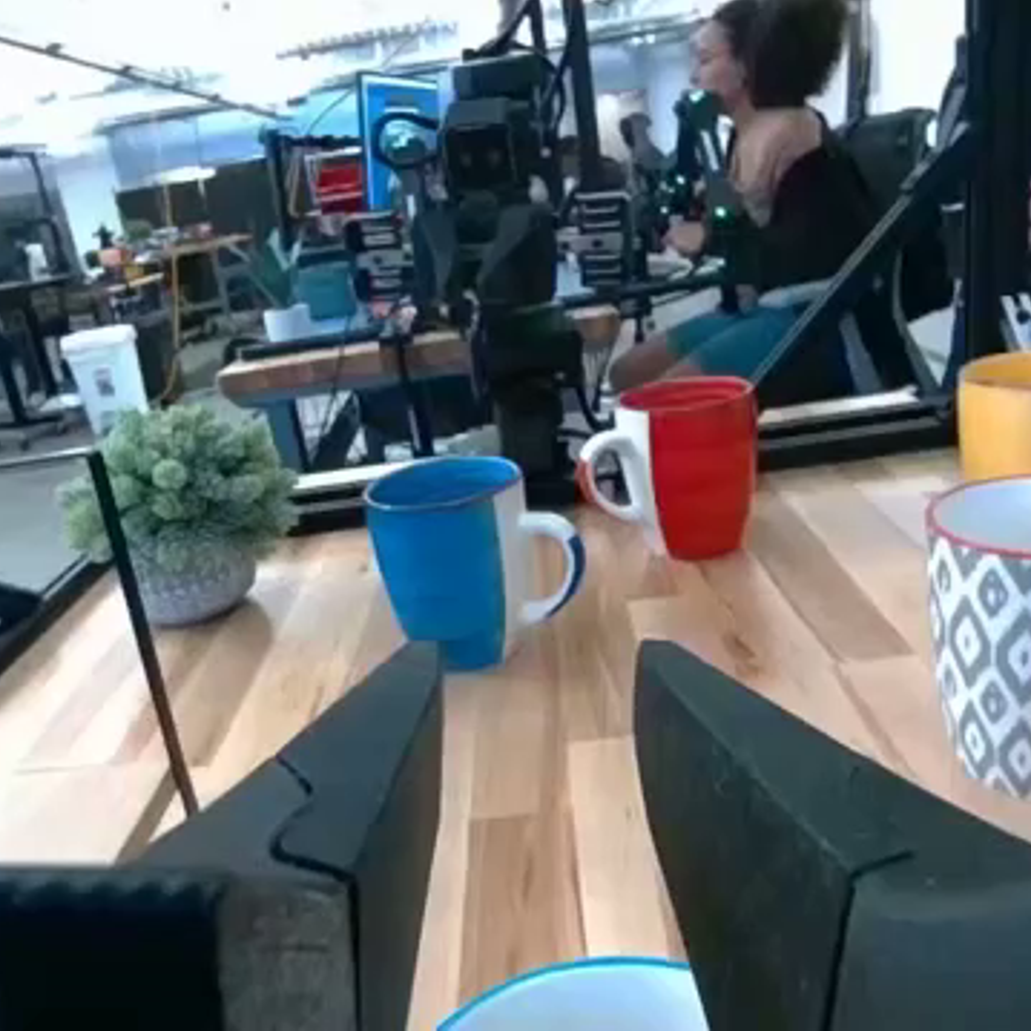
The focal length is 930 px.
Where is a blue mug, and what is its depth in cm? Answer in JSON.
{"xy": [455, 529], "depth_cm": 47.0}
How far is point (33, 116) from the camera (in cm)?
484.6
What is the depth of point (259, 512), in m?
0.612
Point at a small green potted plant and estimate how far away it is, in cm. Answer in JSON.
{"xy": [202, 483], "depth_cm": 59.2}
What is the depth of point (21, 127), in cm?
486.2
